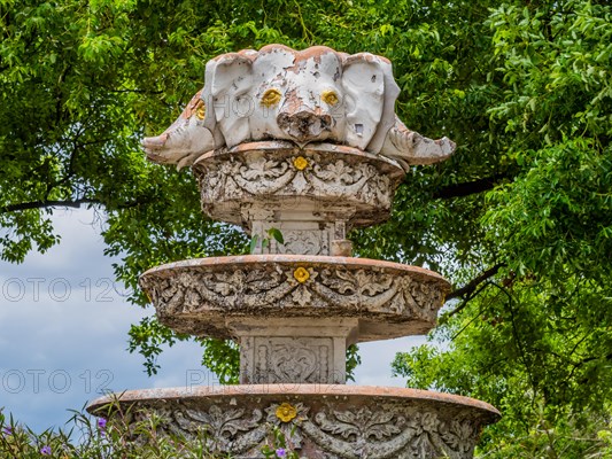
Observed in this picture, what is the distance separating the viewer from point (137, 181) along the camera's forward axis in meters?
25.7

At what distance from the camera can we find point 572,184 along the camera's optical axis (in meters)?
15.8

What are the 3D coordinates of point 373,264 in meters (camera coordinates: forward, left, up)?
(10.34, -0.38, -0.19)

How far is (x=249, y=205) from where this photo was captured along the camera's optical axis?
11402mm

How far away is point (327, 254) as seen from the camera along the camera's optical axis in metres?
11.4

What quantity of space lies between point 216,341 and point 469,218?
3550mm

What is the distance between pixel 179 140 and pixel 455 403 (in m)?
2.71

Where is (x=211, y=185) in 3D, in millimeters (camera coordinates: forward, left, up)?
(11625, 588, 276)

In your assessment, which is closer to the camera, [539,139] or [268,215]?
[268,215]

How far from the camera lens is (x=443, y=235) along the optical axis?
22376mm

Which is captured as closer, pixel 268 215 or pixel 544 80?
pixel 268 215

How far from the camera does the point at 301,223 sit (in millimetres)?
11433

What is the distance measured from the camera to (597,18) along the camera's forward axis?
50.0ft

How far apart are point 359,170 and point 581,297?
1132 centimetres

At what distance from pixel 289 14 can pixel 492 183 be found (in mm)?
3042

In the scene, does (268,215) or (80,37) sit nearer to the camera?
(268,215)

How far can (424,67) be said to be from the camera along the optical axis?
20.2 m

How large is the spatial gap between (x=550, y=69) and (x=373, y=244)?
597cm

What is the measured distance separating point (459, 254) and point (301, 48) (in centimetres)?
473

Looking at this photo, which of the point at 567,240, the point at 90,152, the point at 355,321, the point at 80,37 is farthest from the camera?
the point at 90,152

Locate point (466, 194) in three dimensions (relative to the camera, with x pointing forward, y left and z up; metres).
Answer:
(22.45, -1.94, 0.42)

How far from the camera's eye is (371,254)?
21595mm

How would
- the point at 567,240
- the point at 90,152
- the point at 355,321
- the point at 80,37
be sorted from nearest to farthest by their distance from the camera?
the point at 355,321 < the point at 567,240 < the point at 80,37 < the point at 90,152
